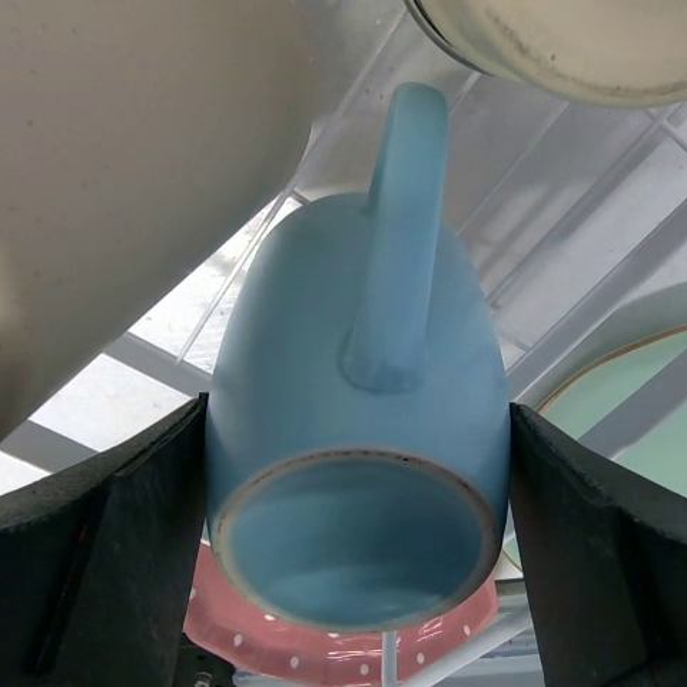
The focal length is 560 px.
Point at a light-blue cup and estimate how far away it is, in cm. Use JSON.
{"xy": [357, 421], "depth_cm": 10.1}
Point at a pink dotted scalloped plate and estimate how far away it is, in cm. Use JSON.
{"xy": [223, 623], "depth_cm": 35.9}
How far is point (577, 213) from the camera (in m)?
0.227
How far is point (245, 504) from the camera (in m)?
0.105
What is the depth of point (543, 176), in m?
0.219
